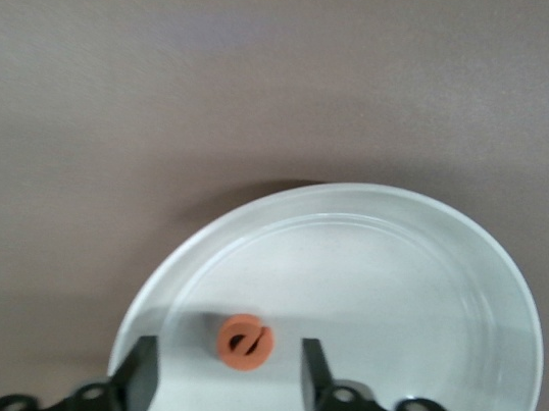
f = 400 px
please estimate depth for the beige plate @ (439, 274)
19.0 cm

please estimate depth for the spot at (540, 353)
18.4 cm

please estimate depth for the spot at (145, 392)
13.6 cm

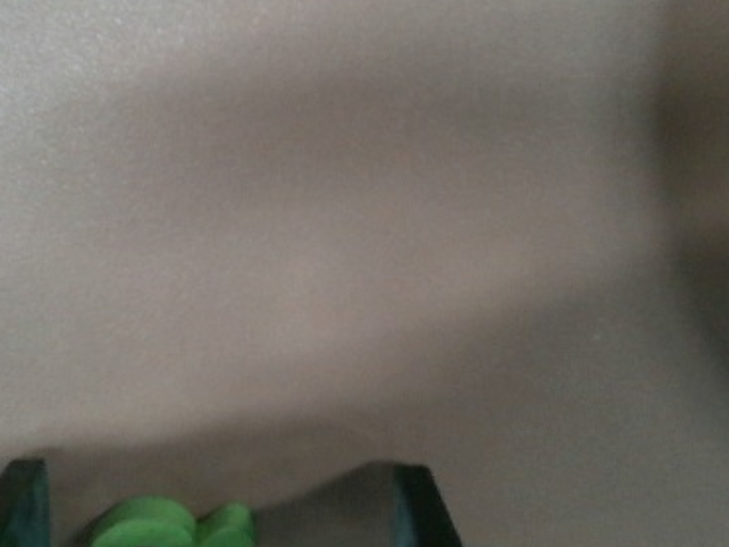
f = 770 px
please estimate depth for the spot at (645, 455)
16.3 cm

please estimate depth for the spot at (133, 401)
14.9 cm

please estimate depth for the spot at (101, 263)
14.1 cm

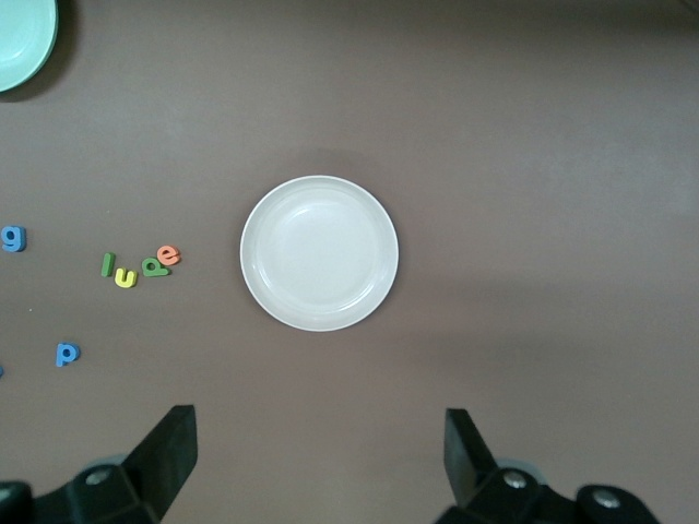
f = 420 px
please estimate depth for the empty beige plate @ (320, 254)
55.3 cm

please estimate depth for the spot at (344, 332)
57.5 cm

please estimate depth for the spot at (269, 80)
51.9 cm

